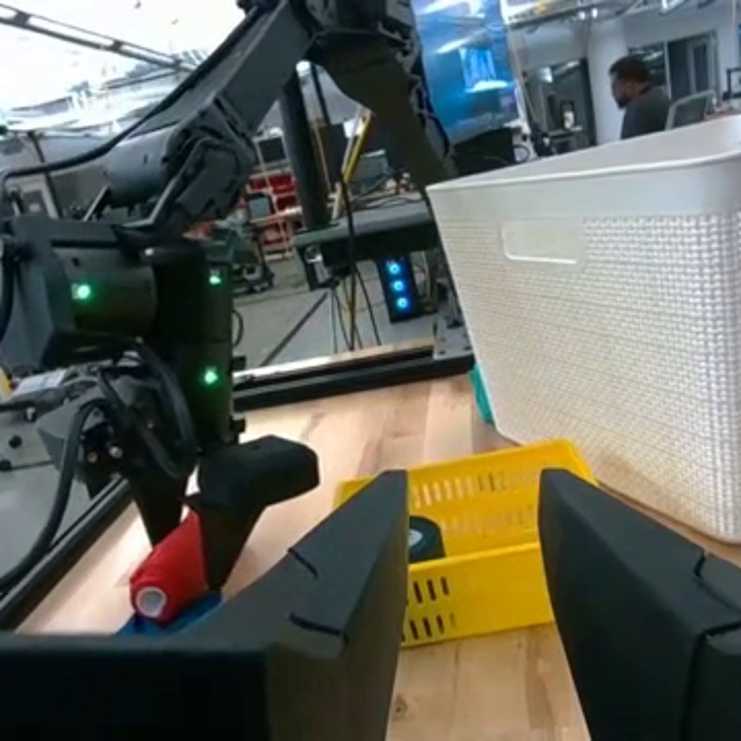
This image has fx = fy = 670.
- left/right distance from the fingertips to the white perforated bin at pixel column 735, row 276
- 13.7 cm right
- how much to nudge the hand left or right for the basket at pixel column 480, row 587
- 2.2 cm right
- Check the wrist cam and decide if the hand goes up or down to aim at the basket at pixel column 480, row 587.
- down
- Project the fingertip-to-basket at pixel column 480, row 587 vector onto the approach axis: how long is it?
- about 18.2 cm
